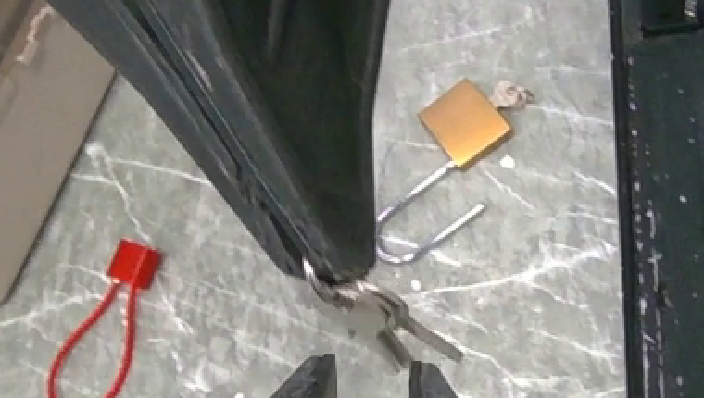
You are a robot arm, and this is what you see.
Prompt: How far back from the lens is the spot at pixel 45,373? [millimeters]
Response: 612

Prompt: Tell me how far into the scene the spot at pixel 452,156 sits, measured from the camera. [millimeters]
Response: 561

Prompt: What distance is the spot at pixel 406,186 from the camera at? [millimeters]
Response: 574

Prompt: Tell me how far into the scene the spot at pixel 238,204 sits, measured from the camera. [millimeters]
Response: 137

